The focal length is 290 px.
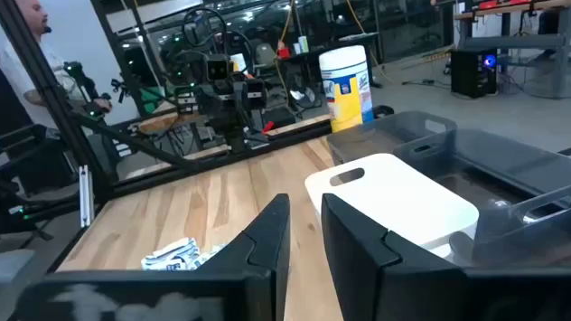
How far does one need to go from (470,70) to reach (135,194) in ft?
11.661

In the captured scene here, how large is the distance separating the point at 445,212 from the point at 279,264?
0.313 metres

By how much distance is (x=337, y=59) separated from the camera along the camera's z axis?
654 millimetres

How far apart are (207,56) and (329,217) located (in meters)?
0.586

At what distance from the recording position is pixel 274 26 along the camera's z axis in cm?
348.3

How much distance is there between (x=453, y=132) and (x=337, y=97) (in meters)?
0.276

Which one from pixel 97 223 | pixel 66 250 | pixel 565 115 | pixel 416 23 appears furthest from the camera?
pixel 416 23

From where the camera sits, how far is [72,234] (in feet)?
2.085

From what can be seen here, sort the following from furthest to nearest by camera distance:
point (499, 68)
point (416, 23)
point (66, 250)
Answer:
point (416, 23)
point (499, 68)
point (66, 250)

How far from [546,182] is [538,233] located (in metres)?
0.102

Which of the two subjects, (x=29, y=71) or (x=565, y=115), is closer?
(x=29, y=71)

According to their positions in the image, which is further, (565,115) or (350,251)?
(565,115)

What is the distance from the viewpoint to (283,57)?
343.2 centimetres

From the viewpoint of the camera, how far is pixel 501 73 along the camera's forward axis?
10.785 ft

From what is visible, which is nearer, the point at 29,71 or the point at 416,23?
the point at 29,71

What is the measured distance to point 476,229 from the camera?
279 mm

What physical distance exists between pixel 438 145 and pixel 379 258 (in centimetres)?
46.7

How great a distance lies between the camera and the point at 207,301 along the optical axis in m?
0.034

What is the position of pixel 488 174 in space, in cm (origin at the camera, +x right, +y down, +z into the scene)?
(30.6, 2.2, 44.3)

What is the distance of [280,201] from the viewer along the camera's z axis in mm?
98

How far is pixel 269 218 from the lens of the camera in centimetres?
8.3

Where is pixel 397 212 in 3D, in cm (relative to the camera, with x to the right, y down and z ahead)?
(13.3, 6.1, 34.9)

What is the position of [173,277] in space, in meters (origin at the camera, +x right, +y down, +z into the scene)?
(-0.013, 0.014, 0.034)
